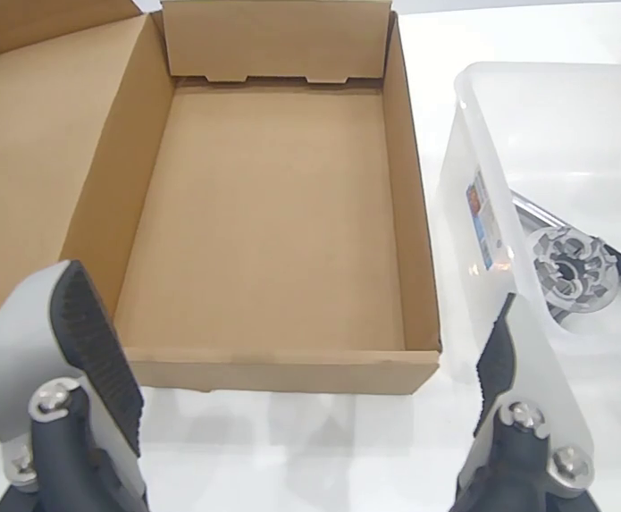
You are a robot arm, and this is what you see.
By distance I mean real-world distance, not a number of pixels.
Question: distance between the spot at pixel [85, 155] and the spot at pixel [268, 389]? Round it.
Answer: Approx. 20 cm

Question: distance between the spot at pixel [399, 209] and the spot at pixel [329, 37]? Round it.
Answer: Approx. 16 cm

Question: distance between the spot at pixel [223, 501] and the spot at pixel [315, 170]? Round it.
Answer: Approx. 25 cm

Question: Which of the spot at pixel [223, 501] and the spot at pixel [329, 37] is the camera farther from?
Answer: The spot at pixel [329, 37]

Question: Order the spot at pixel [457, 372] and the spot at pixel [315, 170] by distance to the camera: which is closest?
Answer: The spot at pixel [457, 372]

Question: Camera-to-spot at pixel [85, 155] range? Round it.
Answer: Approx. 28 cm

